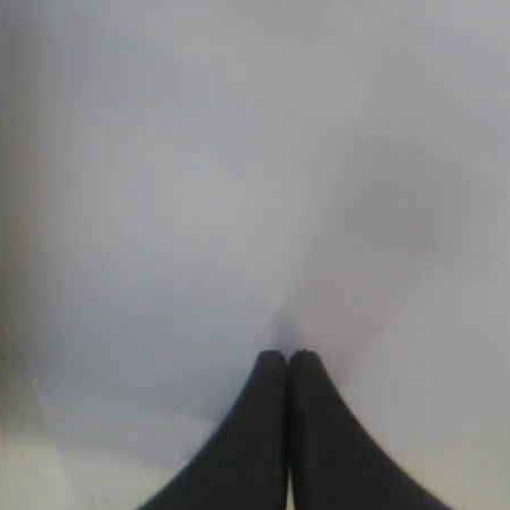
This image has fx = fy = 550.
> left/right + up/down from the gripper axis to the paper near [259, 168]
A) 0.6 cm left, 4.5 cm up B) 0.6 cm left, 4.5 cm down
A
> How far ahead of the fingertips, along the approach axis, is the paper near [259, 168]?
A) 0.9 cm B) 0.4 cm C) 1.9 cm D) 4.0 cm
C
